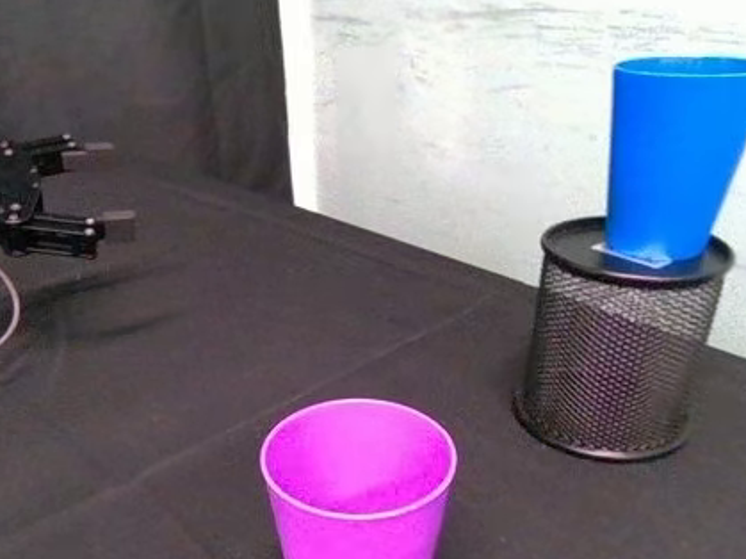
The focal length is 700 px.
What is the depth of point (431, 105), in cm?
89.3
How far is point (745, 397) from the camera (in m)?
0.382
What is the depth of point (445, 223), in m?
0.941
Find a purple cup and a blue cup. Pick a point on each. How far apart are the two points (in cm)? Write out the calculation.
Purple cup: at (360, 533), depth ≈ 20.5 cm
Blue cup: at (684, 152), depth ≈ 29.4 cm
Offset across the image ≈ 20.3 cm
Depth offset = 29.4 - 20.5 = 8.9 cm
Total distance = √(offset across the image² + depth offset²) = √(20.3² + 8.9²) = 22.2 cm
